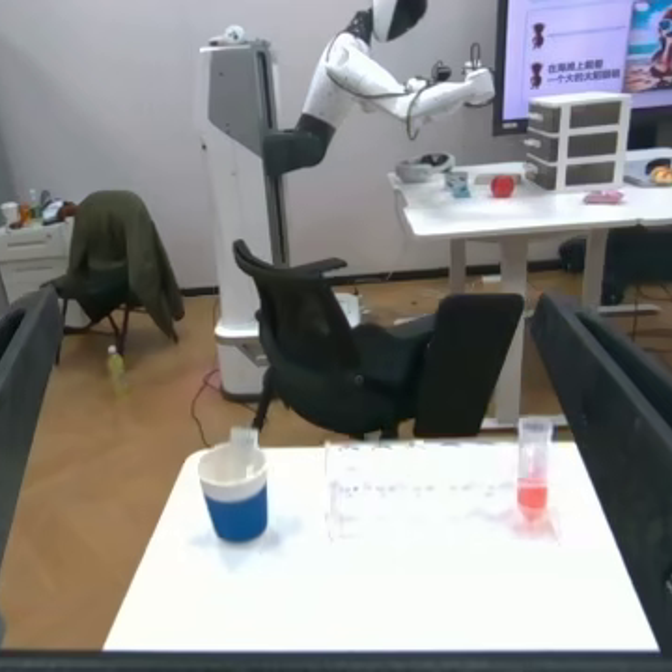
Query: Is the width of the cup at [232, 467] above 20 centimeters?
A) Yes
B) No
Result: B
Query: How far is the cup at [232, 467] from where the picture was taken?
A) 128.3 centimeters
B) 65.9 centimeters
Result: B
Query: What length does the cup at [232, 467] have?
A) 18.9 centimeters
B) 10.2 centimeters
Result: B
